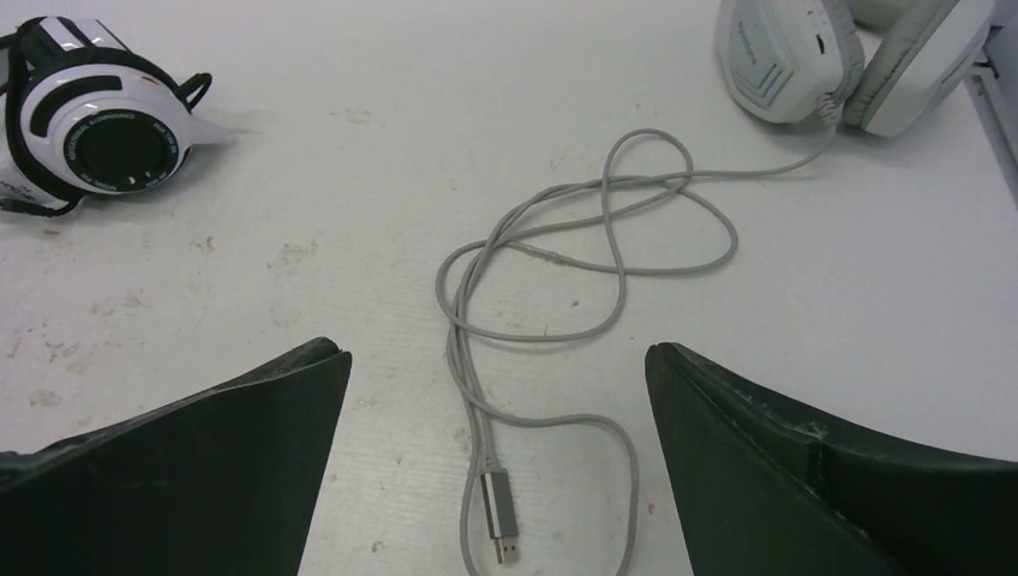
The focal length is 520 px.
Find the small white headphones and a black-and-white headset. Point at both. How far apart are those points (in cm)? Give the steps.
Small white headphones: at (790, 47), depth ≈ 35.7 cm
Black-and-white headset: at (103, 126), depth ≈ 33.9 cm
Difference across the image ≈ 46.6 cm
Depth difference = 35.7 − 33.9 = 1.8 cm
Straight-line distance = √(difference across the image² + depth difference²) = √(46.6² + 1.8²) = 46.6 cm
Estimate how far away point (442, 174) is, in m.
0.405
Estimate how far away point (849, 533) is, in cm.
6.3
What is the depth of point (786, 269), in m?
0.353
